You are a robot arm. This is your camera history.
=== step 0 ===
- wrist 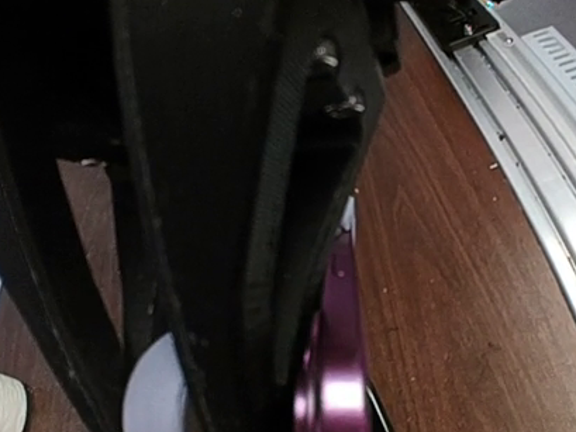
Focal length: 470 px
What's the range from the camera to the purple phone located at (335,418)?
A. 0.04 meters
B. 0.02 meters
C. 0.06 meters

C

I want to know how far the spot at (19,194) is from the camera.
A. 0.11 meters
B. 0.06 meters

B

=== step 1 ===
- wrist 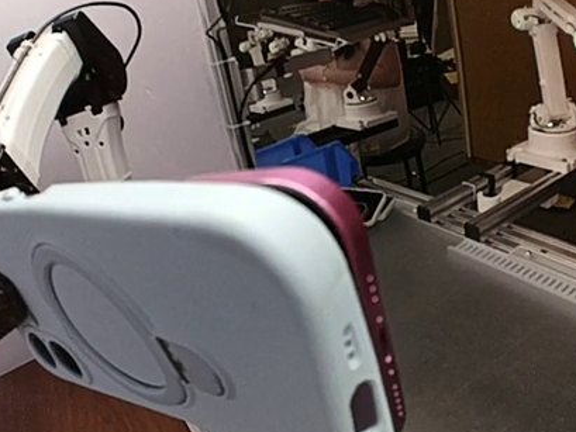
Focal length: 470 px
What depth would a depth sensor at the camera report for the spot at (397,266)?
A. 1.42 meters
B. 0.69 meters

B

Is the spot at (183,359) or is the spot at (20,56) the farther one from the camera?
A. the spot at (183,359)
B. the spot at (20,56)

B

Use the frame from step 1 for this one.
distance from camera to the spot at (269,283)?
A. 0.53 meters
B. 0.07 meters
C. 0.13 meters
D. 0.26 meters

B

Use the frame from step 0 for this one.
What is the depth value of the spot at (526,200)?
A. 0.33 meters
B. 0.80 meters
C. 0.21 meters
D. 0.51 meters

A

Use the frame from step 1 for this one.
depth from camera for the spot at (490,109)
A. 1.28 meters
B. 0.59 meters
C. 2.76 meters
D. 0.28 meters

C

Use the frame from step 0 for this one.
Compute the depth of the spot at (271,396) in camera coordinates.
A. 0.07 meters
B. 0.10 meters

A

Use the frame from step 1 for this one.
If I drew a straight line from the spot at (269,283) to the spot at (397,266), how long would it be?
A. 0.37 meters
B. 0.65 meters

B

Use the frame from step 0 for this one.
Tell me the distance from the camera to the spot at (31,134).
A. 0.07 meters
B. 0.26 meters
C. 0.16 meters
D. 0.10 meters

A

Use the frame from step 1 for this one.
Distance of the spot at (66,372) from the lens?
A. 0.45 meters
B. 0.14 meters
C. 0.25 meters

B

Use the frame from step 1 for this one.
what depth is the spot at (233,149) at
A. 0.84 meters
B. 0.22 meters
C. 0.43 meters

A

